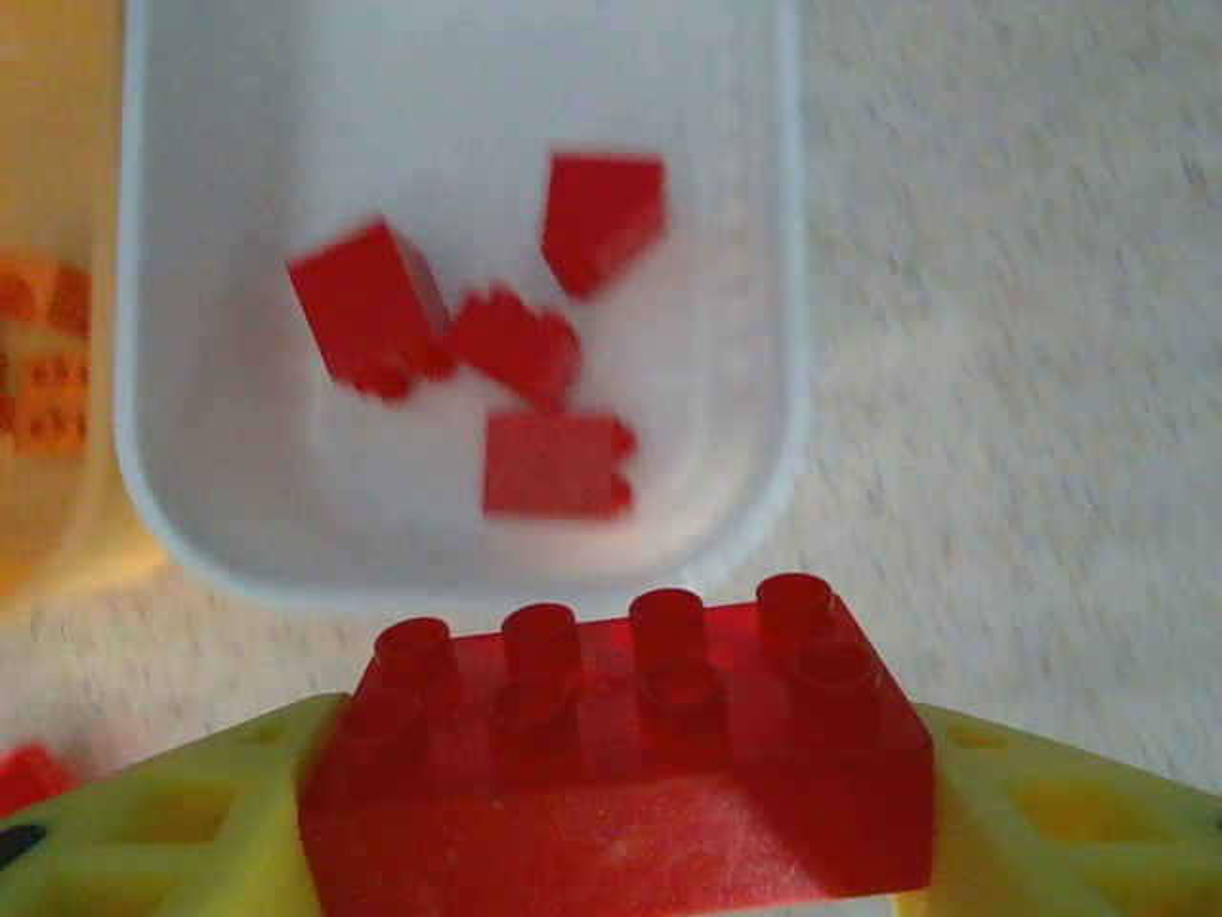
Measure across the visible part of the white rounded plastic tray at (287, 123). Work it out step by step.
Real size ~ 16.2 cm
Opposite edges: (119, 315), (804, 315)
Apparent size = 804 - 119 = 685 px
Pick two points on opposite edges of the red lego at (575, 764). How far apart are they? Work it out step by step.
Real size ~ 5.7 cm
Opposite edges: (302, 798), (920, 723)
Apparent size = sqrt((920 - 302)**2 + (798 - 723)**2) = 623 px
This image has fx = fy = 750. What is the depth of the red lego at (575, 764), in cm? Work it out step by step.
Distance = focal length * real size / apparent size = 750 * 5.7 / 623 = 6.9 cm
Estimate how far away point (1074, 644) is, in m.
0.209
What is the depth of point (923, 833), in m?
0.064
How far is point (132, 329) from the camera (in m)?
0.179
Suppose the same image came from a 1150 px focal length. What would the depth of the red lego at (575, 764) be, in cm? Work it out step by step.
Distance = focal length * real size / apparent size = 1150 * 5.7 / 623 = 10.5 cm
